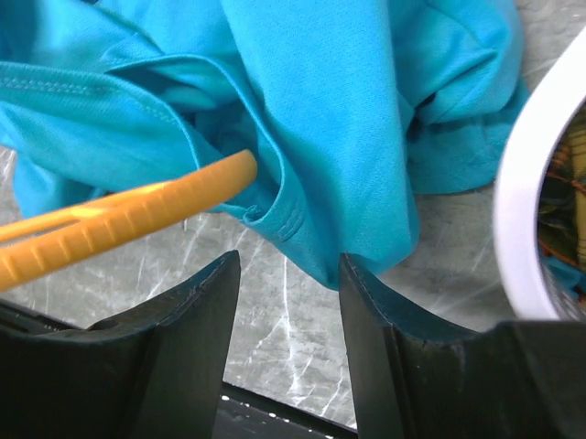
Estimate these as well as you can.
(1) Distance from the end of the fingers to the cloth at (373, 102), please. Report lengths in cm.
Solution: 7.2 cm
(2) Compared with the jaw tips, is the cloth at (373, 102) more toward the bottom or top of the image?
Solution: top
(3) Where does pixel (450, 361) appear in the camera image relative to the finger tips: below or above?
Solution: below
